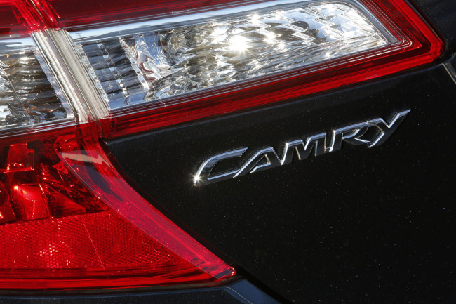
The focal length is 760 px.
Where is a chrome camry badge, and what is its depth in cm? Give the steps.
Location: (300, 149)
Edges: (195, 176), (410, 111)
Apparent span = √((410 - 195)² + (176 - 111)²) = 225 px
True span ≈ 16.5 cm
Distance from the camera = focal length · true span / apparent span = 760 · 16.5 / 225 = 55.7 cm
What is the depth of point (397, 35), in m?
0.56
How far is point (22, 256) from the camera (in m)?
0.54
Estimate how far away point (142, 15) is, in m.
0.52
